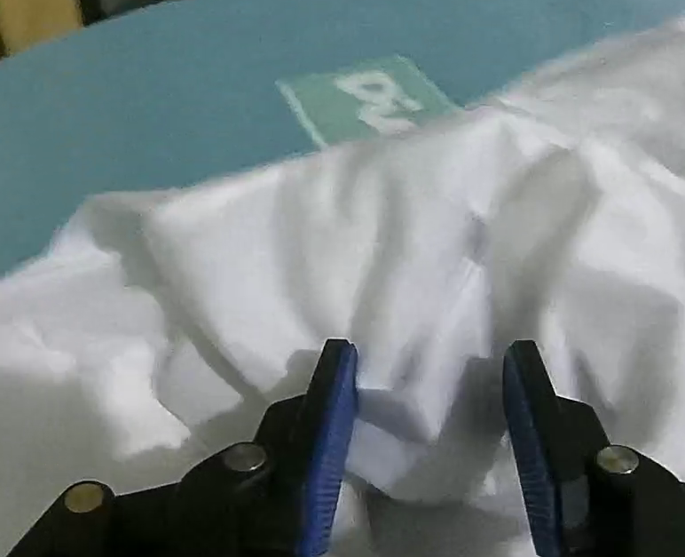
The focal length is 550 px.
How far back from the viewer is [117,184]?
169 mm

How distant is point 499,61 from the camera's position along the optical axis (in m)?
0.206

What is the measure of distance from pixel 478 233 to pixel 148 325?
92 millimetres

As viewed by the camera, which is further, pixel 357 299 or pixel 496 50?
pixel 496 50

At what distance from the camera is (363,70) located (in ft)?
0.667

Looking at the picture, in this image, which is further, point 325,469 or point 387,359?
point 387,359

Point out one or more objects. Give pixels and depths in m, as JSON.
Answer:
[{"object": "large white garment", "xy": [615, 254], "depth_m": 0.125}, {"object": "green printed label", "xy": [366, 99], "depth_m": 0.192}, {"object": "teal bed", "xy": [153, 112], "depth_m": 0.191}]

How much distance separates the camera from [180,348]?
5.48 inches

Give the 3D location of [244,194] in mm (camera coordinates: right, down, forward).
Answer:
(-27, -23, 149)

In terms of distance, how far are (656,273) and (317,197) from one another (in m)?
0.091

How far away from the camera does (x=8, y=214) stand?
0.534 feet

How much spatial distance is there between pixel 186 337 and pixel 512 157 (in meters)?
0.101

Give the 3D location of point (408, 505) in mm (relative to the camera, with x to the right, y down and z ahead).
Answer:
(13, 51, 115)

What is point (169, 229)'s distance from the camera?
0.474 ft

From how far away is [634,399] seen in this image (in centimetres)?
11.4

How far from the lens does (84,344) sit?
143 mm

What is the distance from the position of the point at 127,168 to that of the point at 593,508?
0.166 meters

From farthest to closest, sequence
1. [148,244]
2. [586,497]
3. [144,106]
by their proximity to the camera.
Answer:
[144,106] > [148,244] > [586,497]
